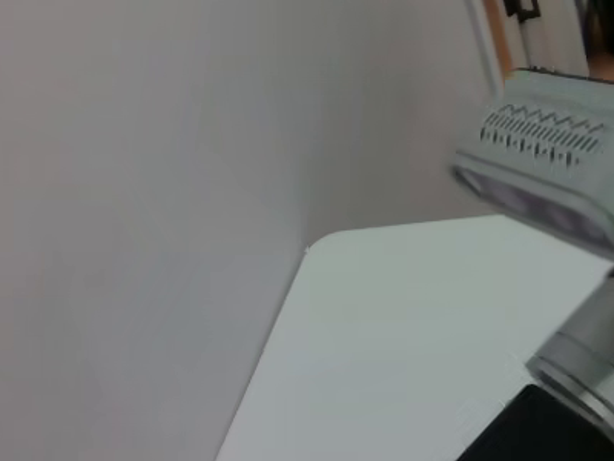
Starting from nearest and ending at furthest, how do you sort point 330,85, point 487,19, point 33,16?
point 33,16 → point 330,85 → point 487,19

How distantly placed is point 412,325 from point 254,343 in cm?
12.2

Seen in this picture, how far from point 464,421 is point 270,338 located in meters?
0.181

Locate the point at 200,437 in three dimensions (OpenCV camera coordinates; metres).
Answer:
(-0.071, 0.137, 0.620)

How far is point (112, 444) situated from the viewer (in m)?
0.537

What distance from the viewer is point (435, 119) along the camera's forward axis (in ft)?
3.817

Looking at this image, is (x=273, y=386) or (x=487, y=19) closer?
(x=273, y=386)

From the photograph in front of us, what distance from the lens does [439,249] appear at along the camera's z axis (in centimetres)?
71.5

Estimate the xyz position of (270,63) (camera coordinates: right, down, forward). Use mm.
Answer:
(-29, -135, 758)

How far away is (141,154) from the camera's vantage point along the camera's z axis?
58.4 cm

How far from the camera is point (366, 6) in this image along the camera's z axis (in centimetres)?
96.4

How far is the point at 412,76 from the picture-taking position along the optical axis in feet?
3.574

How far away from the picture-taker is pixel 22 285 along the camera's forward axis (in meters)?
0.480

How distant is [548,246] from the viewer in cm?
67.3

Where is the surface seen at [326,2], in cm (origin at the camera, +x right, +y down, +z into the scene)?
(1.8, -21.2, 87.1)

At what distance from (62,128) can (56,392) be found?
0.144m

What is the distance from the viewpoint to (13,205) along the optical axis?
1.568 feet

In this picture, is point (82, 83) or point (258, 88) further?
point (258, 88)

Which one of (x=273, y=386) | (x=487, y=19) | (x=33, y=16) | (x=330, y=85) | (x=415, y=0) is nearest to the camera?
(x=33, y=16)

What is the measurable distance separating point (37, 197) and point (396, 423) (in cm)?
26.1

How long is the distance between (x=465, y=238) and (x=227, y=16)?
0.245 metres

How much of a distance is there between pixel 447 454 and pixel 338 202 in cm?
35.3

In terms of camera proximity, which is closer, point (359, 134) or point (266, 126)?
point (266, 126)
